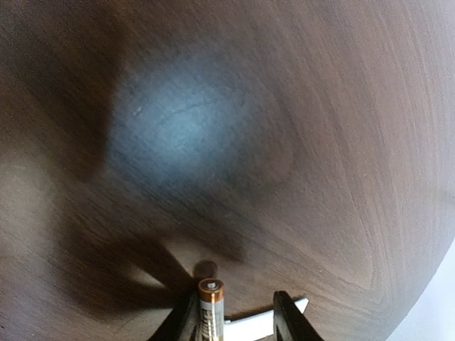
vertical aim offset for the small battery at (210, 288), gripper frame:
Up 1 cm.
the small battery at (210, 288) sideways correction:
Left 1 cm.
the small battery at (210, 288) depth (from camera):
9 cm.
